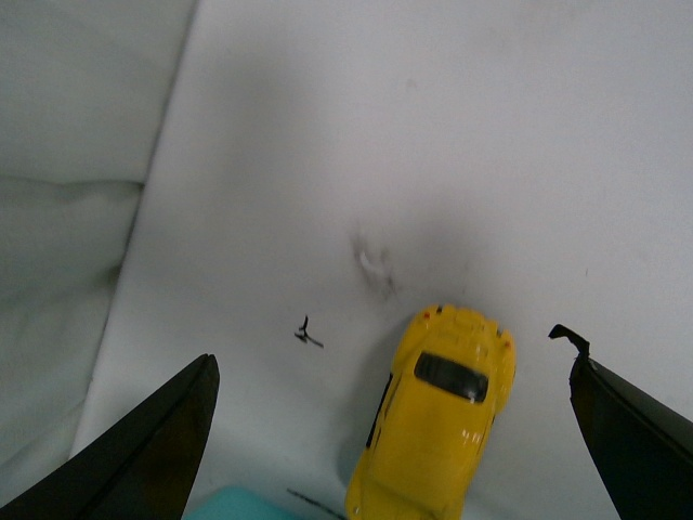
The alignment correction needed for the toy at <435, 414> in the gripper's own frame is 0.9 in right and 2.1 in down.
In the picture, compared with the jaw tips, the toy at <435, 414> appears lower.
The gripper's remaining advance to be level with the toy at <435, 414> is 1.1 in.
